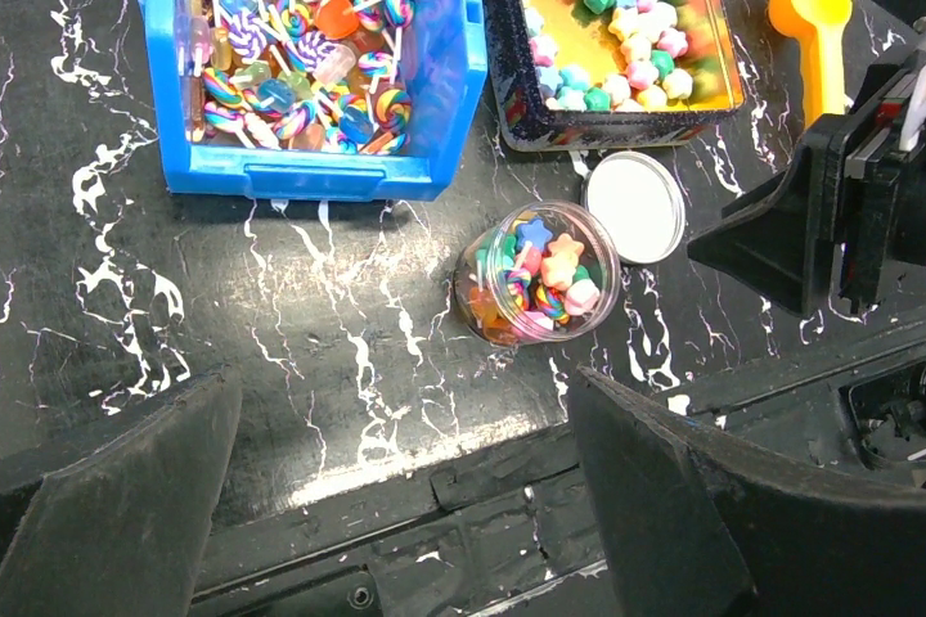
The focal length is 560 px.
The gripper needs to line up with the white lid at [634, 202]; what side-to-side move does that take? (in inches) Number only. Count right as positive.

6.7

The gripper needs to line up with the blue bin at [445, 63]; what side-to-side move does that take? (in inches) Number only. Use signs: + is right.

0.8

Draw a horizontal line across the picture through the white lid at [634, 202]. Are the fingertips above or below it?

Below

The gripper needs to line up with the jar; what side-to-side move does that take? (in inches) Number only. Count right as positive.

2.5

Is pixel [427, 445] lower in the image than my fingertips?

Yes

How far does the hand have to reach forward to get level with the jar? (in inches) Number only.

5.1

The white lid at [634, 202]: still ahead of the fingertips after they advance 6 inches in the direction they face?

Yes

